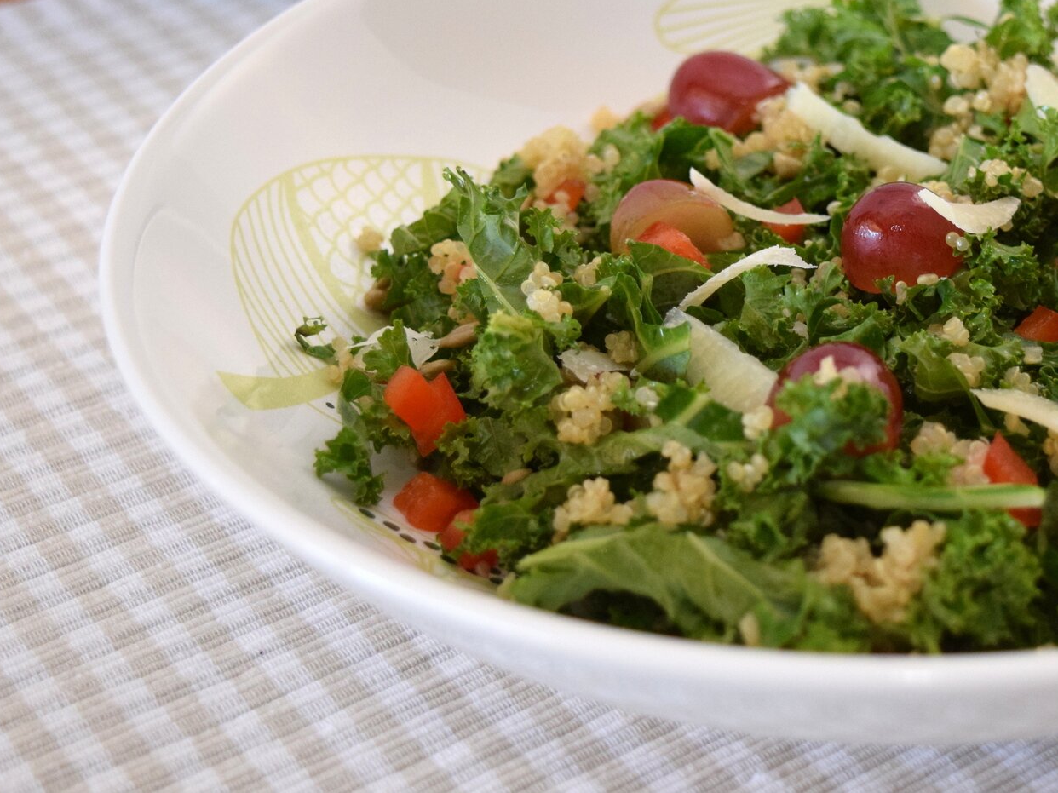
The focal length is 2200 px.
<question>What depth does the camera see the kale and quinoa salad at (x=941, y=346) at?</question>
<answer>32.0 cm from the camera.</answer>
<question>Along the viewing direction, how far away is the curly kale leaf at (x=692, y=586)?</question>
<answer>Its depth is about 29.1 cm.</answer>
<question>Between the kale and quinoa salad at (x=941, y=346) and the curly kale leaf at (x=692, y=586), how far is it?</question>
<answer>My estimate is 5.4 cm.</answer>
